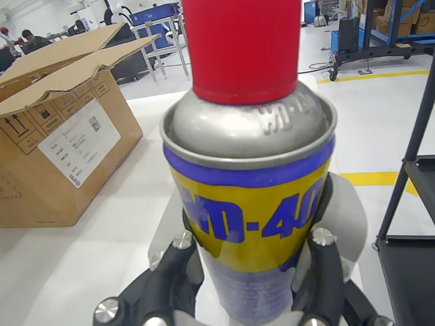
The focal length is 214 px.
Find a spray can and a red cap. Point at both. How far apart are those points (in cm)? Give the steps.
Spray can: at (247, 159), depth ≈ 6.0 cm
Red cap: at (242, 31), depth ≈ 5.1 cm
Offset in the image plane ≈ 3.1 cm
Depth offset = 6.0 - 5.1 = 0.9 cm
Straight-line distance = √(offset in the image plane² + depth offset²) = √(3.1² + 0.9²) = 3.2 cm
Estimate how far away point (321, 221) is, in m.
0.088
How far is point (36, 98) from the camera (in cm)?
16.0
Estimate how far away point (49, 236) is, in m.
0.279
